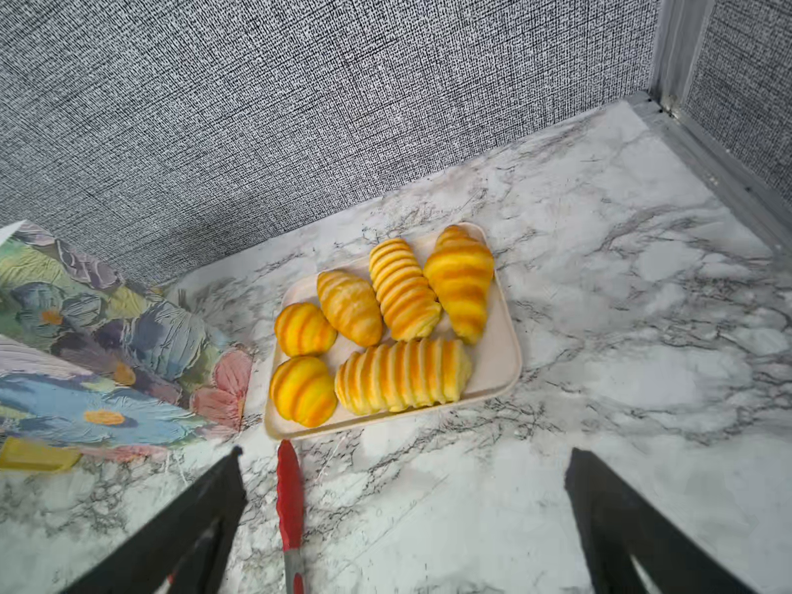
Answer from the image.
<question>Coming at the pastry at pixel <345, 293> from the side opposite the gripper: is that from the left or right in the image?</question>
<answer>left</answer>
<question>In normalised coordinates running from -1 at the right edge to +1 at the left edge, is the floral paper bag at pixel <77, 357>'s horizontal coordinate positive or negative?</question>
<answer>positive</answer>
